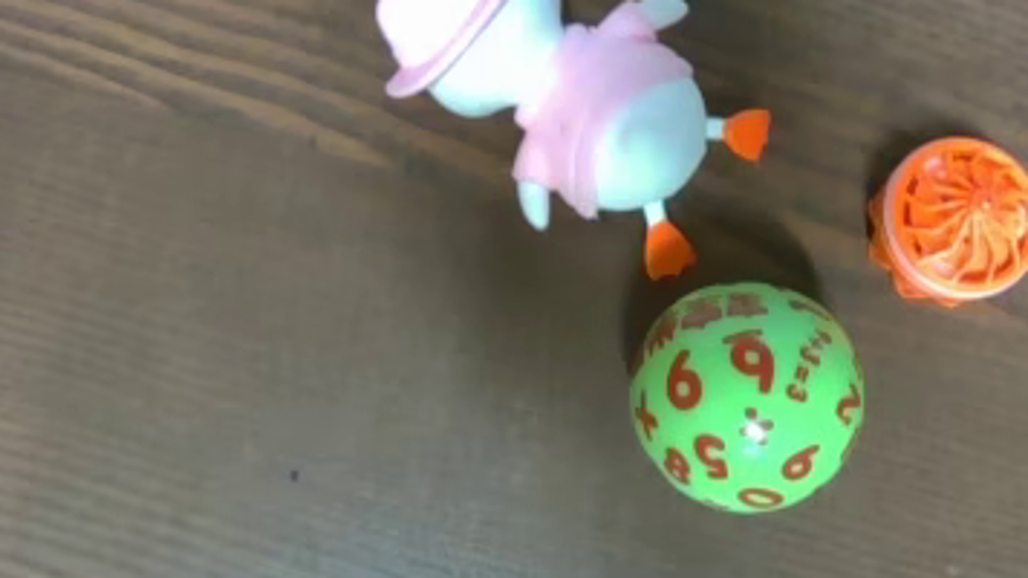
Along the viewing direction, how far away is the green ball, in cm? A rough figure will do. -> 24 cm
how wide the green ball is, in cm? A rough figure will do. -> 6 cm
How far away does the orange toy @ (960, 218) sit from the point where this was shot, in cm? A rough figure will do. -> 29 cm
